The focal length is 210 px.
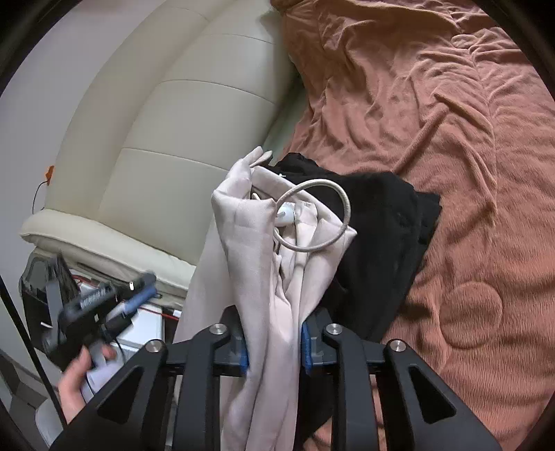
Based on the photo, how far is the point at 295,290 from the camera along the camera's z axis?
0.094 meters

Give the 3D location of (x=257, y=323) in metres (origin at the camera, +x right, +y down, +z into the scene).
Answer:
(-0.008, 0.035, 0.079)

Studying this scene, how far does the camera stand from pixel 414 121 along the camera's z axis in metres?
0.208

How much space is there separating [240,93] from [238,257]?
18.86 inches

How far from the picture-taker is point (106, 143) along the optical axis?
1.253ft

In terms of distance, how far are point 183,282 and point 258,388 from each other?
0.506 m

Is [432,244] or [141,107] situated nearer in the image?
[432,244]

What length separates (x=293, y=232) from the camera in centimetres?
11.2

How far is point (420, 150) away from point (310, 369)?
0.255 metres

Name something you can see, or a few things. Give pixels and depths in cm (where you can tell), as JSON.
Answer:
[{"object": "pale beige garment", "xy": [271, 278], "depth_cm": 9.0}, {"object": "cream padded headboard", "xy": [167, 132]}, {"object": "black garment", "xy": [382, 243]}, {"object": "rust-brown bedspread", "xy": [451, 139]}]

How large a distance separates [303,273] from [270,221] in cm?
3.0

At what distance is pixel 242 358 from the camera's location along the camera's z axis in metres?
0.071

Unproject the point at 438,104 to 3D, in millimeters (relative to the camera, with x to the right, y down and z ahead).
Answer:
(198, -159, 171)

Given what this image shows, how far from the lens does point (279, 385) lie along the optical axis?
0.079 meters

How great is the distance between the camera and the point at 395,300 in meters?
0.143

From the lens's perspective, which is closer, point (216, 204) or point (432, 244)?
point (216, 204)

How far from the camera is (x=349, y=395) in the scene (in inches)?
1.85

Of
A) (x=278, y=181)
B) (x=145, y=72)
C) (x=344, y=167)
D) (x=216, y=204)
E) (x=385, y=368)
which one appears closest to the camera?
(x=385, y=368)
